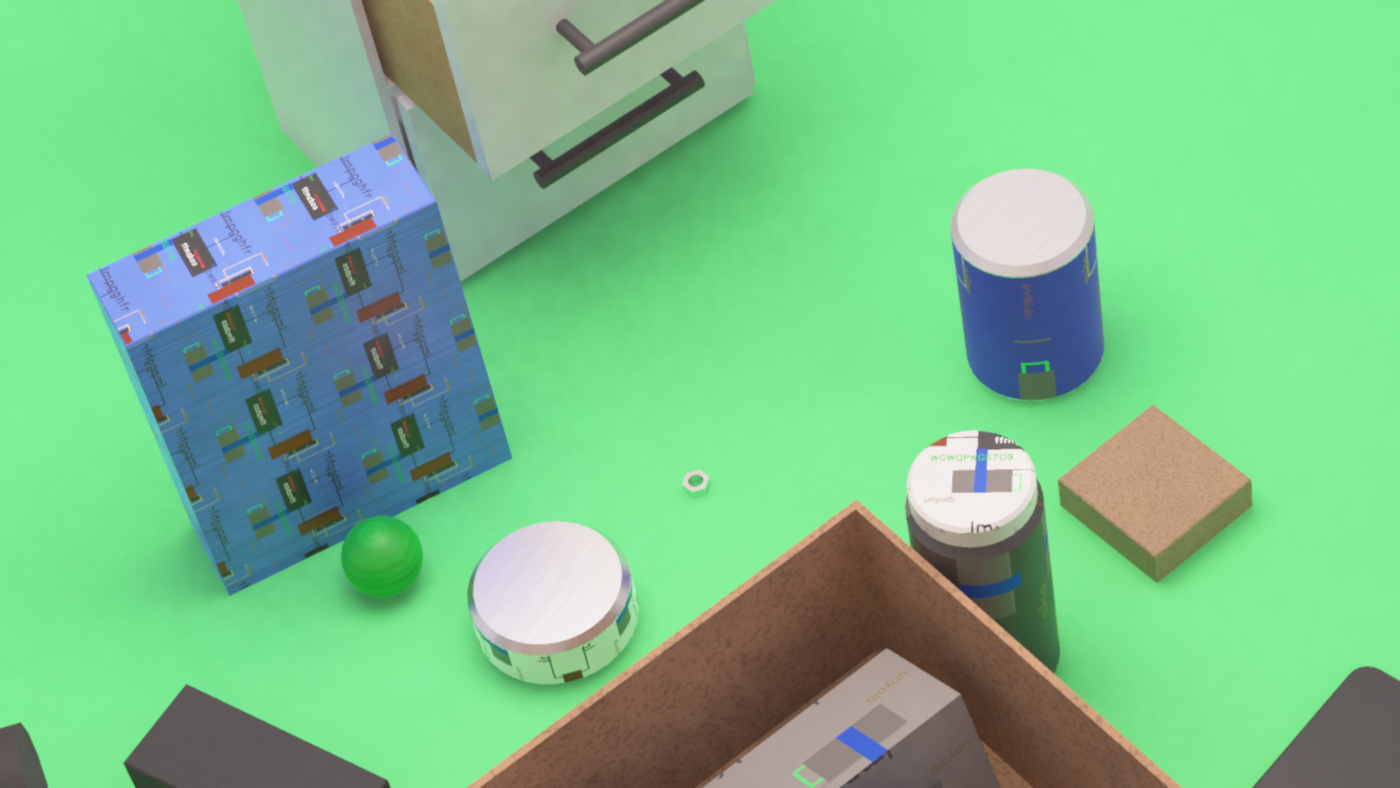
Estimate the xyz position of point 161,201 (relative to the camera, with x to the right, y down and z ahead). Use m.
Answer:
(-0.315, -0.112, 2.059)

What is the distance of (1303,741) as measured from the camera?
1710 mm

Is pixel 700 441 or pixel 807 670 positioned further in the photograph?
pixel 700 441

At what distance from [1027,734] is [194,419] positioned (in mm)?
443

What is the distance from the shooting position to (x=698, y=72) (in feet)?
6.382

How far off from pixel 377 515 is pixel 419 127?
20.8 cm

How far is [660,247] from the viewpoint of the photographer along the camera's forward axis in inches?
78.01

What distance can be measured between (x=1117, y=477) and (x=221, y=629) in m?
0.475

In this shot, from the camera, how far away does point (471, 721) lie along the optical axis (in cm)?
179.6

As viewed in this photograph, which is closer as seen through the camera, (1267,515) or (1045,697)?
(1045,697)

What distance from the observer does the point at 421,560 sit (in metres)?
1.840

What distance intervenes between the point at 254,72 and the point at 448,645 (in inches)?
17.86

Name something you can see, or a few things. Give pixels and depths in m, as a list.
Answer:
- box (306,361): 1.774 m
- nut (695,479): 1.871 m

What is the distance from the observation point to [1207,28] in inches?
79.84

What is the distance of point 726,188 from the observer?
2.003m

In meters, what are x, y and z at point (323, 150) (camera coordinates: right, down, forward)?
(-0.216, -0.140, 2.026)

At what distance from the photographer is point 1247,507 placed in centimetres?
180.9

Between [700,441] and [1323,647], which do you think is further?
[700,441]
